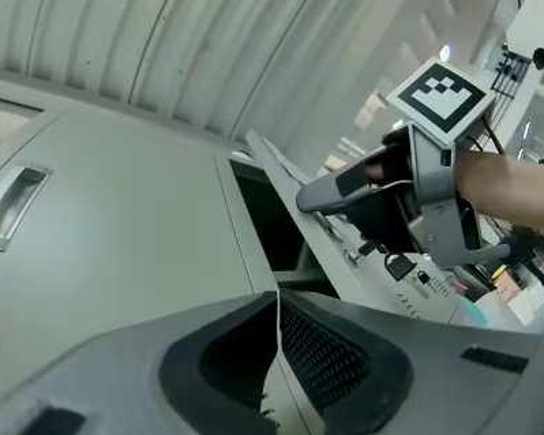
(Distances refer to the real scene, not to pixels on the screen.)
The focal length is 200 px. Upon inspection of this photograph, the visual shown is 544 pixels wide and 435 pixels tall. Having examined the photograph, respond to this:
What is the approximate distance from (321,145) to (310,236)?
4.666 ft

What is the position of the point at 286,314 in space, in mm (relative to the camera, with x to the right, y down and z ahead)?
(8, 51, 105)

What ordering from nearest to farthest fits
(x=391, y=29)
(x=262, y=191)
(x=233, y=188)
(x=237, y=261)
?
(x=237, y=261)
(x=233, y=188)
(x=262, y=191)
(x=391, y=29)

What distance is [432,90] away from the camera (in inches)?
4.49

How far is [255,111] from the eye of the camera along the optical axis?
136.6cm

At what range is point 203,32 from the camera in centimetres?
88.2

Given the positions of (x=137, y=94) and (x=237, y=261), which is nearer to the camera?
(x=237, y=261)

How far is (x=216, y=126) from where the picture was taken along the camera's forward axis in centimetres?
134.4

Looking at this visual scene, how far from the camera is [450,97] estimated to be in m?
0.106

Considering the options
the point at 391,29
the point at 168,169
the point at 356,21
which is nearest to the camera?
the point at 168,169

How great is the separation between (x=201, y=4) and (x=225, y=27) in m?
0.200

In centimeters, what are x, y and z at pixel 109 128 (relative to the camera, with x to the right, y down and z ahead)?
(-23.7, -12.2, 23.6)

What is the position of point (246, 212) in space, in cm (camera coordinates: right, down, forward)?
(-3.5, -0.7, 27.7)

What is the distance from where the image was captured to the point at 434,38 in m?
1.939

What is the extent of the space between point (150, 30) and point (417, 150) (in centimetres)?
141.6

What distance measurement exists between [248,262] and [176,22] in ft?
4.485

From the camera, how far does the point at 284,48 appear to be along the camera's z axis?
3.595 feet

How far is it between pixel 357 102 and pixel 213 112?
105.1 centimetres

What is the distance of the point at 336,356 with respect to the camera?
0.073 meters

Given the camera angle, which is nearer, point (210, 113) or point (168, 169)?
point (168, 169)

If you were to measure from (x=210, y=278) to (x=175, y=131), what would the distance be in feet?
3.885

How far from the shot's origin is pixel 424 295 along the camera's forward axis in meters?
0.352

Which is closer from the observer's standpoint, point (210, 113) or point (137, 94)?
point (137, 94)
